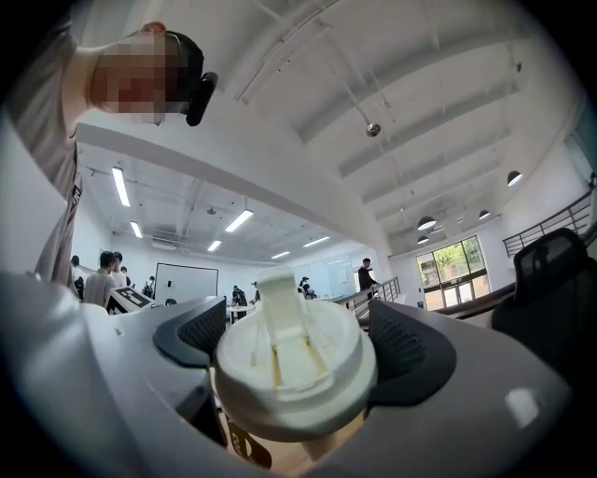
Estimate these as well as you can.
Tell me the distance between the camera and the spot at (291, 123). I need it in cm.
=> 206 centimetres
Say the depth of the spot at (404, 236). I need it in cm.
=> 571 centimetres
what depth is the spot at (195, 278) at
I need it in cm.
=> 235 centimetres
Estimate how far from the lens the spot at (289, 133) is. I need it in cm.
=> 209 centimetres
